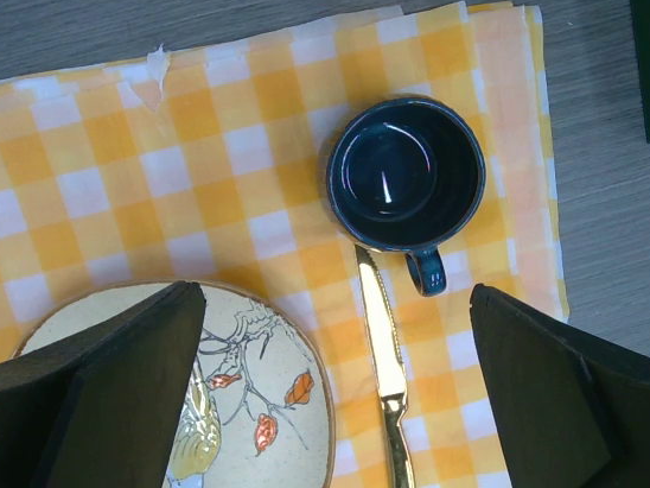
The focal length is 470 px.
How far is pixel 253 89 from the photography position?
0.269m

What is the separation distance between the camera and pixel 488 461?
12.31 inches

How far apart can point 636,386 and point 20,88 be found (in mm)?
317

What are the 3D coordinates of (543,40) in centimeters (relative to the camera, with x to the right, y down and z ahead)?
(13.3, -12.3, 27.2)

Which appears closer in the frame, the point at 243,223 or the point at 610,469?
the point at 610,469

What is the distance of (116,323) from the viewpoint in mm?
105

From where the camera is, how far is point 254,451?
30.1cm

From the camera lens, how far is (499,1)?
267 millimetres

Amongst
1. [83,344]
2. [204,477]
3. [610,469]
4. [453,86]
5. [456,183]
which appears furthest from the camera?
[204,477]

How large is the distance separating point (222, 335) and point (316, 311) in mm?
59

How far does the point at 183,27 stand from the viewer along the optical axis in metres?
0.267

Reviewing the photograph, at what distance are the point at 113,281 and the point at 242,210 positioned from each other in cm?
9.0

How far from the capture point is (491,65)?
0.882 feet

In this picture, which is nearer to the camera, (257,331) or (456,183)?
(456,183)

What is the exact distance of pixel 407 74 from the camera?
0.269 m

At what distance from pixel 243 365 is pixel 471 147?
185mm

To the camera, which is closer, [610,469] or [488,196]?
[610,469]

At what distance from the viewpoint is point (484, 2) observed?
10.53 inches

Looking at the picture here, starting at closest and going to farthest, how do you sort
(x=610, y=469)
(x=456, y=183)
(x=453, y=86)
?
(x=610, y=469) → (x=456, y=183) → (x=453, y=86)

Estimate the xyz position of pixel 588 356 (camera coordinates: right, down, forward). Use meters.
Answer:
(0.048, 0.021, 0.083)

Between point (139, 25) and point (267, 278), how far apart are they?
163mm

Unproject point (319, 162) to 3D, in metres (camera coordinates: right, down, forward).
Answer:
(-0.003, -0.049, 0.277)

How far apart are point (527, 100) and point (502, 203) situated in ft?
0.209
